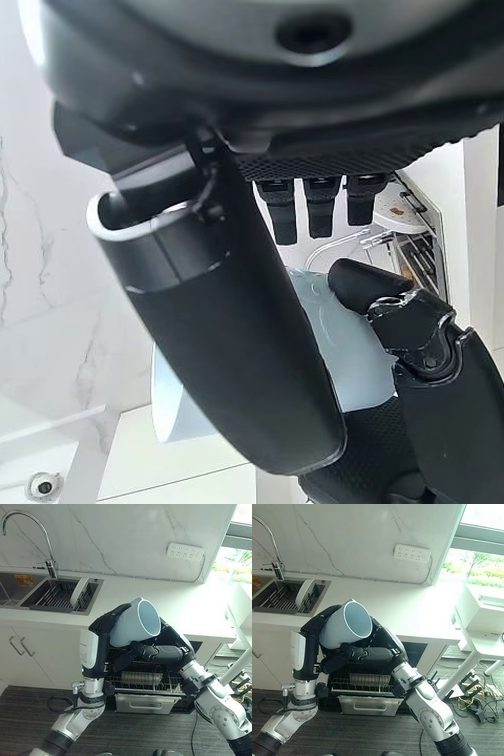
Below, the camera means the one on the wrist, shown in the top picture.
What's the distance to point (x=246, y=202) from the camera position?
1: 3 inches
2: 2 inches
1
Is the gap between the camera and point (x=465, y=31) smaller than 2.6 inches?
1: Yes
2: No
1
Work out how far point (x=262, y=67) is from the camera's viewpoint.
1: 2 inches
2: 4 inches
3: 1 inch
1
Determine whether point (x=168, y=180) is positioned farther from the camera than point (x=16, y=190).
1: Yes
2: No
2
